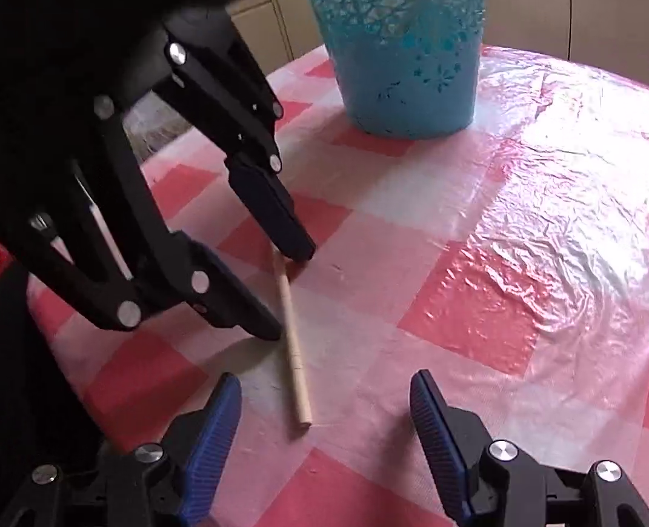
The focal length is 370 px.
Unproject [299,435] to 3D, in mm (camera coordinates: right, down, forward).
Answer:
(-9, 61, 123)

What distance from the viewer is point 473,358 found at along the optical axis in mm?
131

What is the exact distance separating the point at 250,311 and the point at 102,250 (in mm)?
61

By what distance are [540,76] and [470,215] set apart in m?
0.242

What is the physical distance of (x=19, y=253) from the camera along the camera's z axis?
7.7 centimetres

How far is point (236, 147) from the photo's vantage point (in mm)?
154

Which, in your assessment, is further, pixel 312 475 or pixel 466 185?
pixel 466 185

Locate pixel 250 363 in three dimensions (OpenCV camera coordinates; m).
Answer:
(-0.031, 0.041, 0.148)

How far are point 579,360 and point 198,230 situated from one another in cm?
21.2

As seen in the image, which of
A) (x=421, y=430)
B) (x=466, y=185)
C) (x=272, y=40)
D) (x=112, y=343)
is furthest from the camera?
(x=272, y=40)

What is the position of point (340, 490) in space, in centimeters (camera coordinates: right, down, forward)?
(0.5, 7.4, 10.6)

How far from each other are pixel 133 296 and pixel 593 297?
0.589ft

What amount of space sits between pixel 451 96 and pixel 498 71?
152 millimetres

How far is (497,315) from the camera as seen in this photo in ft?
0.464

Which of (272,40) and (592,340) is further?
(272,40)

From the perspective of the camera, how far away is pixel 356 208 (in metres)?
0.204

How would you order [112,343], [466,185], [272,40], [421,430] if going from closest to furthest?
1. [421,430]
2. [112,343]
3. [466,185]
4. [272,40]

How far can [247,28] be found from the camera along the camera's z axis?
1249 millimetres

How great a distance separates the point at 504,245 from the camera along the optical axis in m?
0.166

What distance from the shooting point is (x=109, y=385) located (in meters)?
0.151

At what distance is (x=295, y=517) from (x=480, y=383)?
8.1cm

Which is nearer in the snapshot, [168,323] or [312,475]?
[312,475]

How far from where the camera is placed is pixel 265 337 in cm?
15.0
